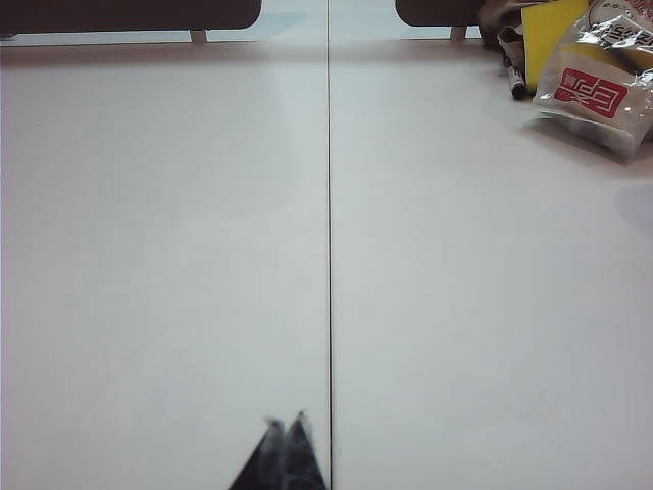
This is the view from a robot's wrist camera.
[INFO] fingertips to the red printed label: 42.9 centimetres.
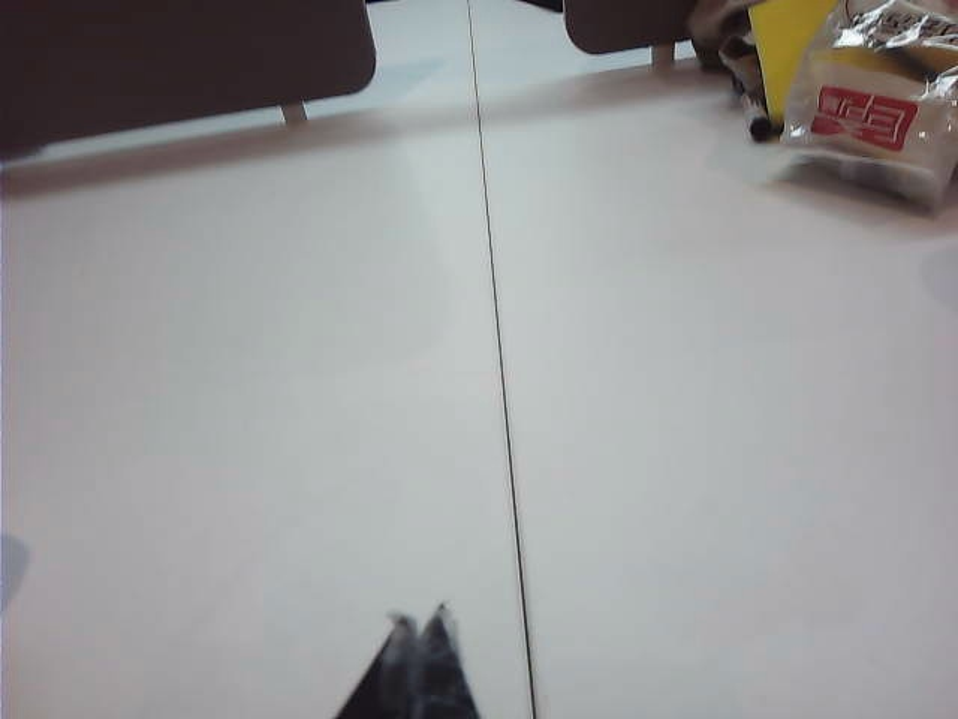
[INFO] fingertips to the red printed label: 42.9 centimetres.
